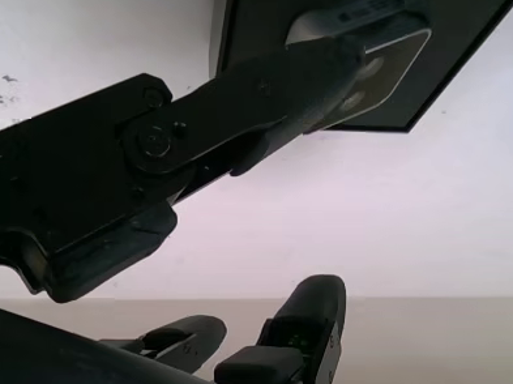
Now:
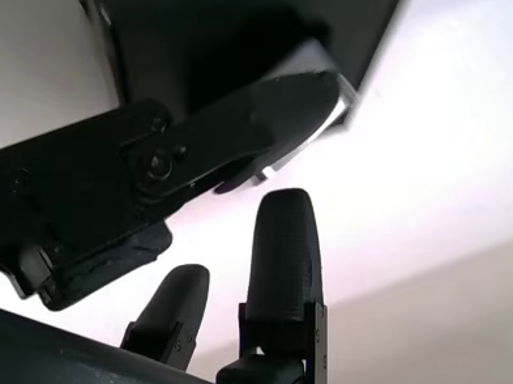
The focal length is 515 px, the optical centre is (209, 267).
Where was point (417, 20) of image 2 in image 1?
[507, 53]
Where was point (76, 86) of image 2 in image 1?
[185, 10]
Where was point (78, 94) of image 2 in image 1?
[185, 17]
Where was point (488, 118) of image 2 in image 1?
out of view
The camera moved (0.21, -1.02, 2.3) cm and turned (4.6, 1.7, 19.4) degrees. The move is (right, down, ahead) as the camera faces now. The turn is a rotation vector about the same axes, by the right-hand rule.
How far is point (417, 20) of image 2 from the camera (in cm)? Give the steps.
Match in image 1: (507, 53)
Lens distortion: small
With the camera's turn undone = (507, 53) rotated by (-4.6, -1.7, -19.4) degrees = (401, 23)
Disparity in x = 401 − 417 = -16 px
Pixels from centre = 401 − 209 = 192 px
Depth = (focal length × move right − pixels from centre × move ahead) ÷ disparity = (515 × 0.21 − 192 × 2.3) ÷ (-16) = (108.15 − 441.6) ÷ (-16) = -333.45 ÷ (-16) = 20.8 cm
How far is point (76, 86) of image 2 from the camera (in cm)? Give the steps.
Match in image 1: (185, 10)
Lens distortion: small
With the camera's turn undone = (185, 10) rotated by (-4.6, -1.7, -19.4) degrees = (96, 82)
Disparity in x = 96 − 76 = 20 px
Pixels from centre = 96 − 209 = -113 px
Depth = (focal length × move right − pixels from centre × move ahead) ÷ disparity = (515 × 0.21 − (-113) × 2.3) ÷ 20 = (108.15 − (-259.9)) ÷ 20 = 368.05 ÷ 20 = 18.4 cm
